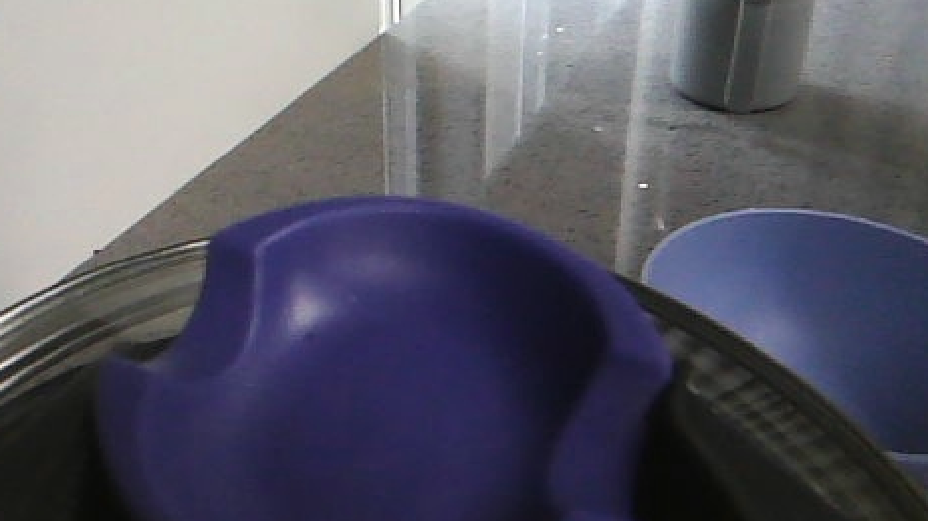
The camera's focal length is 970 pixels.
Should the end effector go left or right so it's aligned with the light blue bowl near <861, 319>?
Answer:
Right
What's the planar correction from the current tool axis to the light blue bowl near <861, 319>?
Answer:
Right by 20.6 cm / down by 14.8 cm
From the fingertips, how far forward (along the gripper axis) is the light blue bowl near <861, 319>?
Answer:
26.6 cm
